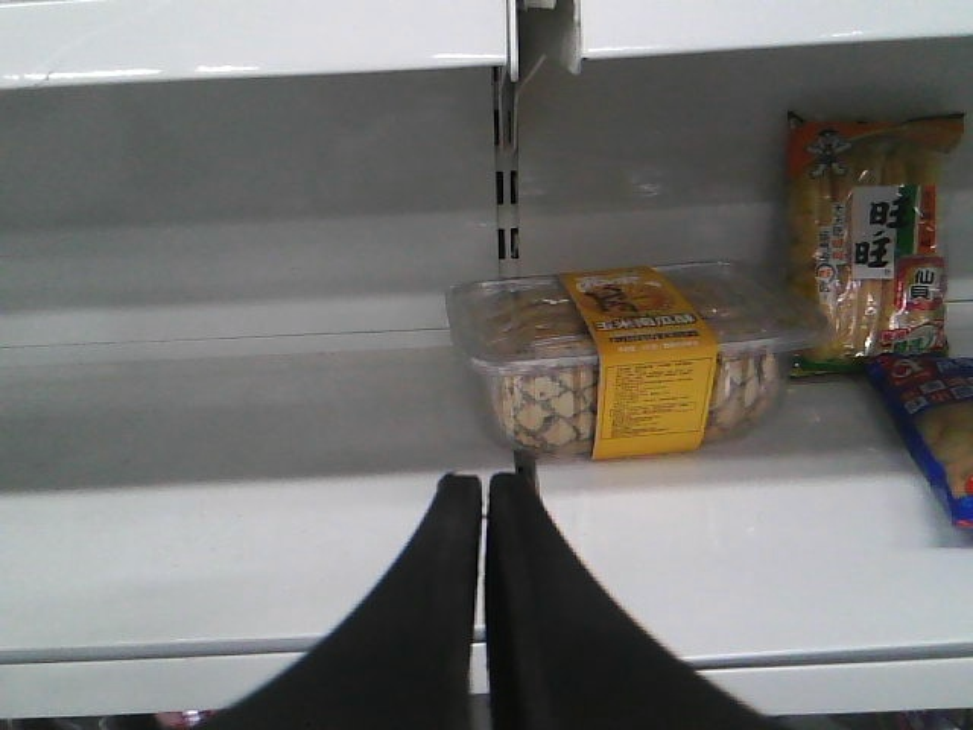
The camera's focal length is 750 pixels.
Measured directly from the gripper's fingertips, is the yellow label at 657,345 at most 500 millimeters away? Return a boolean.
true
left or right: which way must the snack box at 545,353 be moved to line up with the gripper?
left
